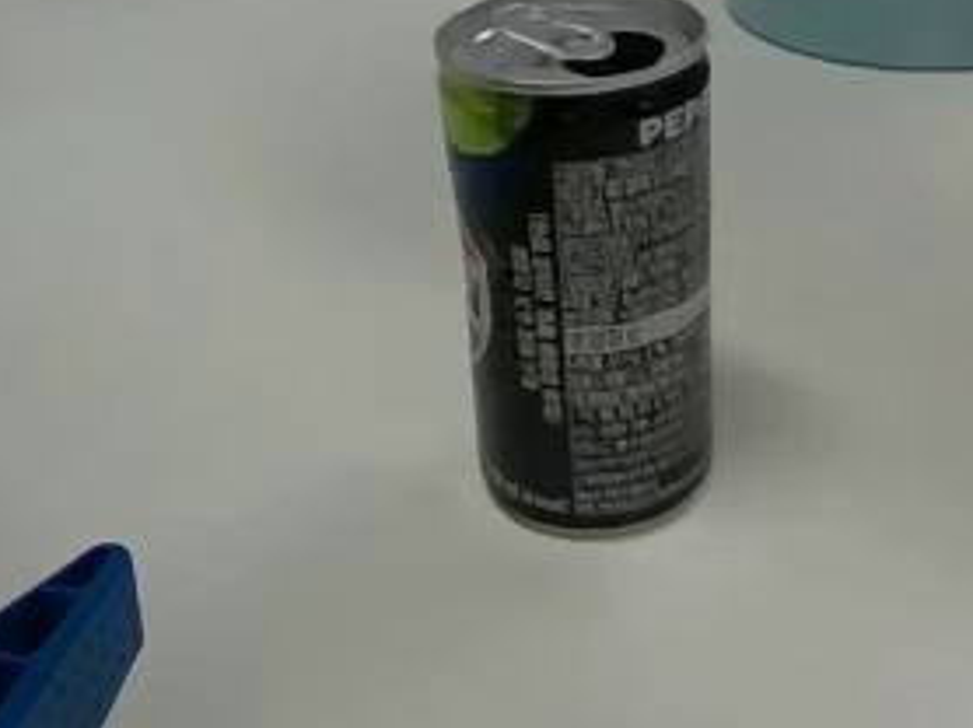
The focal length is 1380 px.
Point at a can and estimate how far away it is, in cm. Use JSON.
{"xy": [575, 152], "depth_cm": 24.5}
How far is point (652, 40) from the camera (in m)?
0.264
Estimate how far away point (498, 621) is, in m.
0.267
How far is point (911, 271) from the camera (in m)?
0.378
